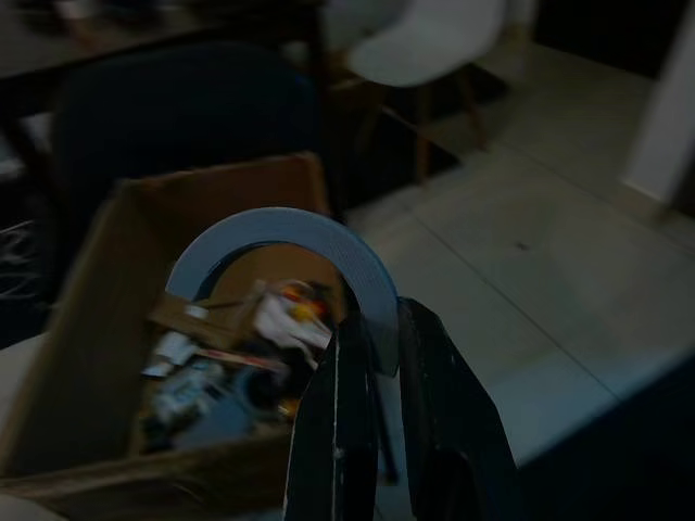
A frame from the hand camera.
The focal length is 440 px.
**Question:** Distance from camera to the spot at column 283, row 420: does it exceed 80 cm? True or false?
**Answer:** false

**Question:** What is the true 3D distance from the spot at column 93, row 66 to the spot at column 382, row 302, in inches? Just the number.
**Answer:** 30.1

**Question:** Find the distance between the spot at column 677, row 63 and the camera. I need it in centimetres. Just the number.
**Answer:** 105.8

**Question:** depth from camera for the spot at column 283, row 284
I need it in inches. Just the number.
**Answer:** 27.8

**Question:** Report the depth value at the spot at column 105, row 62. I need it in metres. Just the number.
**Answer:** 0.678

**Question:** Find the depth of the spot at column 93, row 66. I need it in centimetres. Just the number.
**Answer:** 67.6

